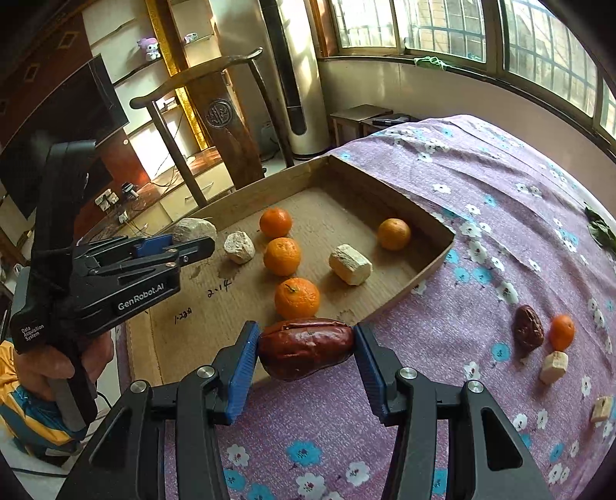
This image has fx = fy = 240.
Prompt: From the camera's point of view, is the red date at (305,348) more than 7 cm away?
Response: yes

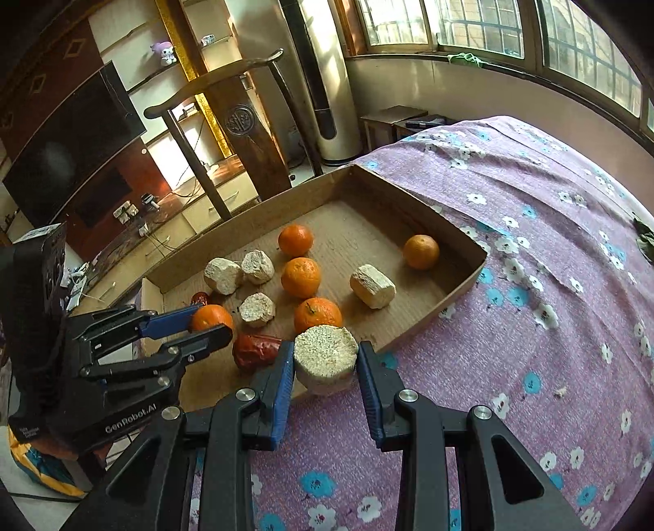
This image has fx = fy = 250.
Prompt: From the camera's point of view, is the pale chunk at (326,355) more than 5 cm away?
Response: yes

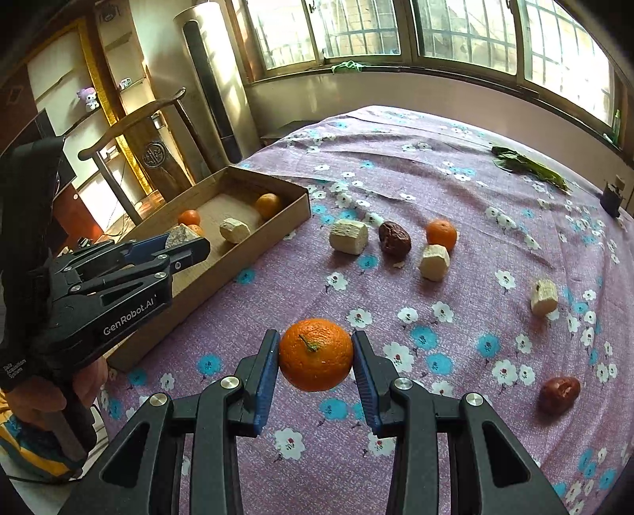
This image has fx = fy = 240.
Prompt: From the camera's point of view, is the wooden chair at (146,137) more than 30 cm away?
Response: yes

